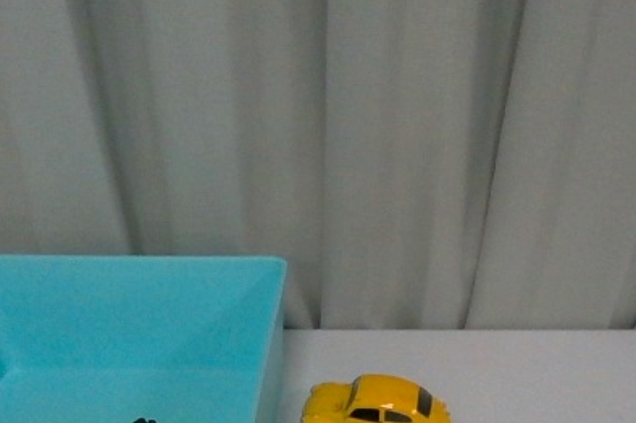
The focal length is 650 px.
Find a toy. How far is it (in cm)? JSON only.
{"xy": [380, 412], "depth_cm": 43.2}
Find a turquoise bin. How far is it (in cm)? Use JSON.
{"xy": [25, 359], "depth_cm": 51.0}
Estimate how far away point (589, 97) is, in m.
0.442
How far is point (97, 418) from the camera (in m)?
0.469
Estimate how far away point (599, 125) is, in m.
0.454
